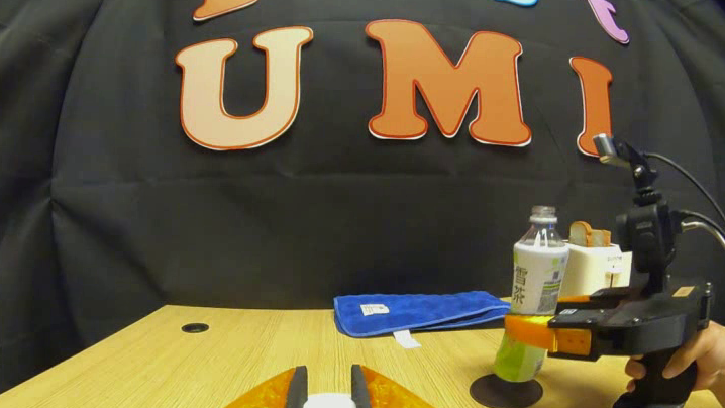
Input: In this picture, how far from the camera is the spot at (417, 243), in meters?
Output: Estimated at 0.639 meters.
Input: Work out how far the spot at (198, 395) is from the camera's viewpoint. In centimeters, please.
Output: The depth is 27.9 centimeters.
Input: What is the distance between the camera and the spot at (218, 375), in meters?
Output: Close to 0.339 meters.
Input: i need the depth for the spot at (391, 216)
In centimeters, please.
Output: Approximately 63.4 centimeters.
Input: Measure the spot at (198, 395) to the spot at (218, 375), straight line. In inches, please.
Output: It comes to 2.4 inches.
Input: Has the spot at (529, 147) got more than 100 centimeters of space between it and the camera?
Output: No.
